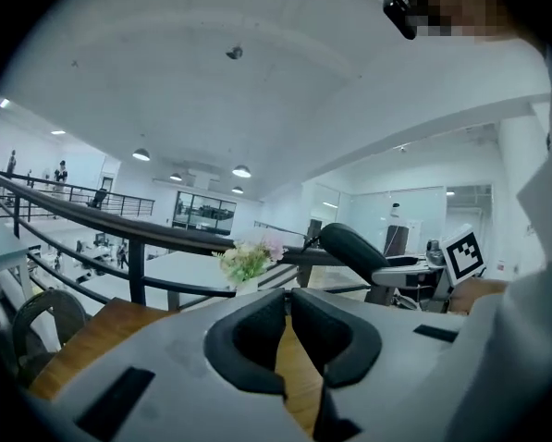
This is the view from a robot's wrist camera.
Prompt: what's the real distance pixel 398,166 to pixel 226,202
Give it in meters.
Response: 6.528 meters

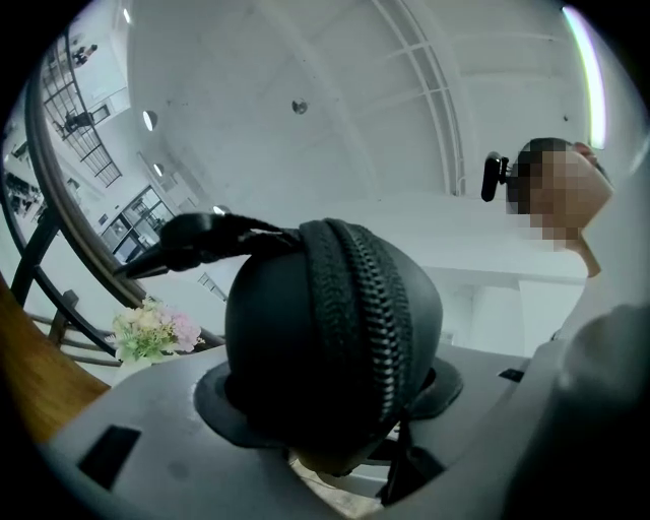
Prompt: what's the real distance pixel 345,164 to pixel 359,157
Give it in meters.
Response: 0.243 meters

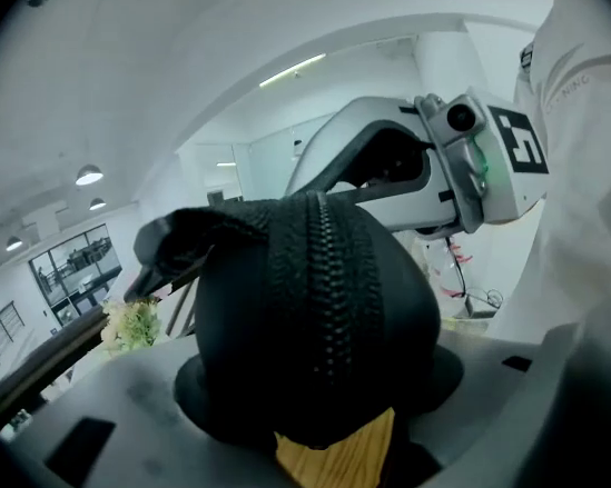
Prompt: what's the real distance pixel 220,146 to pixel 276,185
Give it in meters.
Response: 1.437 meters

